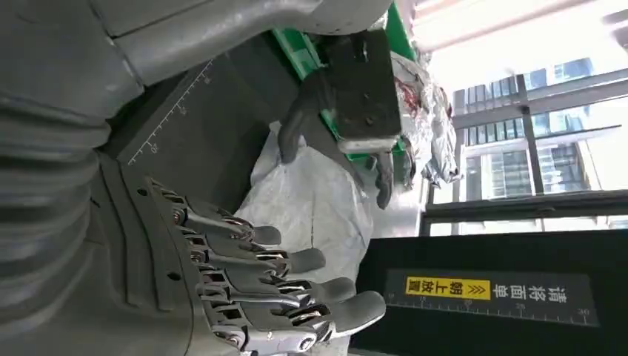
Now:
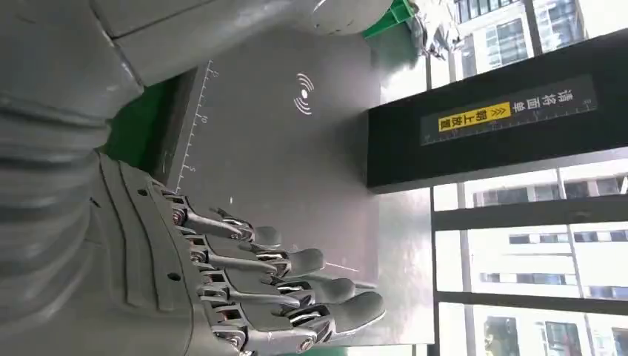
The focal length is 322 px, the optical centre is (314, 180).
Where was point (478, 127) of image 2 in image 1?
[450, 302]
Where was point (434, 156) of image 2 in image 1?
[394, 325]
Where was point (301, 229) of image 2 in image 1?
out of view
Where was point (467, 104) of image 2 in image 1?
[445, 269]
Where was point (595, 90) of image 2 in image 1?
[594, 300]
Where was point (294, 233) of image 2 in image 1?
out of view
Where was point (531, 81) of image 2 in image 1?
[518, 262]
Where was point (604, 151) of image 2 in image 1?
out of view
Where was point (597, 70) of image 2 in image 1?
[596, 273]
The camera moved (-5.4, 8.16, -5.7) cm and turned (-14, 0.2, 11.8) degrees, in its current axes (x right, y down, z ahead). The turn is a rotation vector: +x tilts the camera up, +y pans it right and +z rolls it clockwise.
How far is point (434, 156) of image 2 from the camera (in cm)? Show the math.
Match in image 1: (394, 325)
Lens distortion: small
With the camera's turn undone = (394, 325) rotated by (14, -0.2, -11.8) degrees = (406, 221)
Parallax in y = 221 - 156 = 65 px
Pixels from centre = 221 - 180 = 41 px
Depth = (focal length × move down - pixels from centre × move ahead) / parallax = (322 × 8.16 - 41 × (-5.7)) / 65 = (2627.52 - (-233.7)) / 65 = 2861.22 / 65 = 44.0 cm
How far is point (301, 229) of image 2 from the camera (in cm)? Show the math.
Match in image 1: out of view, so can't triangulate
Estimated depth ≈ 34.8 cm
